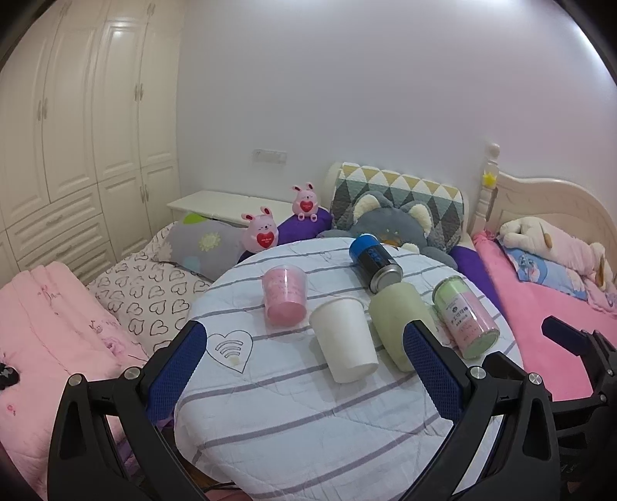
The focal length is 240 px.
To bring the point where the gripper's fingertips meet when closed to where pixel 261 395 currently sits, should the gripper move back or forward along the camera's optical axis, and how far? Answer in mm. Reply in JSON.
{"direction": "forward", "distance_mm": 92}

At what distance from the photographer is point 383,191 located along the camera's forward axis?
3.467ft

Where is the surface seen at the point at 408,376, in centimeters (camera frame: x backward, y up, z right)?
(-24.9, -15.4, 13.2)

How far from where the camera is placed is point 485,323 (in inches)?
9.62

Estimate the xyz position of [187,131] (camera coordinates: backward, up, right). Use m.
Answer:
(-1.548, 0.974, -0.918)

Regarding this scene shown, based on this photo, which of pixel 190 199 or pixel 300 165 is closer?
pixel 300 165

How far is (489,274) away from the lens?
29.83 inches

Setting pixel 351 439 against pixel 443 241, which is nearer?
pixel 351 439

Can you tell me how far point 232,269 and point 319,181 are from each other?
3.454ft

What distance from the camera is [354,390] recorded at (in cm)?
23.5

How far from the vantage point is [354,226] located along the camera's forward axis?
1024 millimetres

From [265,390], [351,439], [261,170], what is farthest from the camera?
[261,170]

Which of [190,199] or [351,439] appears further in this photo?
[190,199]

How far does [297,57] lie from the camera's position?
40.57 inches

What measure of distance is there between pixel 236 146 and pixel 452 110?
4.427ft

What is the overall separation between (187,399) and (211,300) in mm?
167

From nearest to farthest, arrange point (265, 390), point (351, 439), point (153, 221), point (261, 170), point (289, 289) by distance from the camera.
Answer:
1. point (351, 439)
2. point (265, 390)
3. point (289, 289)
4. point (261, 170)
5. point (153, 221)

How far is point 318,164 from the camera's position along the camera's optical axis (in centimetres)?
131.0

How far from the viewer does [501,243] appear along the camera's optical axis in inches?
35.06

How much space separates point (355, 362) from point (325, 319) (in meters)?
0.063

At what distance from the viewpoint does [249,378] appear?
0.789ft

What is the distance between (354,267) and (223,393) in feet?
1.089

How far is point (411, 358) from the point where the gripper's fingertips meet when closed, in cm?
6.3

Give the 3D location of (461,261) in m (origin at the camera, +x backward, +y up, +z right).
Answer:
(-0.813, -0.030, 0.644)

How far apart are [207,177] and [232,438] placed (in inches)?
71.61

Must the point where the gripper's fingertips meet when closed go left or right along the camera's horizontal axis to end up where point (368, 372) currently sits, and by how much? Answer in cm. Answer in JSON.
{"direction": "right", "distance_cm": 7.2}

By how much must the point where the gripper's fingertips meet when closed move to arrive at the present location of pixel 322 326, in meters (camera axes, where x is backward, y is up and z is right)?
(-0.135, -0.050, 0.023)
